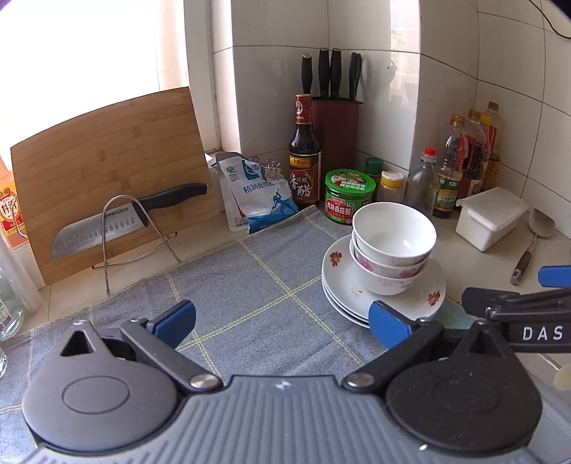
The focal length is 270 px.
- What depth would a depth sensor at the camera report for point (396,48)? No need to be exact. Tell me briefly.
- Somewhere near 386 mm.
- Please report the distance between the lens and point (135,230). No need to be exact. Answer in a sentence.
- It's roughly 389 mm from the lens.
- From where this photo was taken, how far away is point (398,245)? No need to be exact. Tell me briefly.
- About 346 mm from the camera.
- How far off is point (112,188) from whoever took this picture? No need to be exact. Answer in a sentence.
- It's about 363 mm away.
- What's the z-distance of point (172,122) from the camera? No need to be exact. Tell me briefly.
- About 401 mm from the camera.
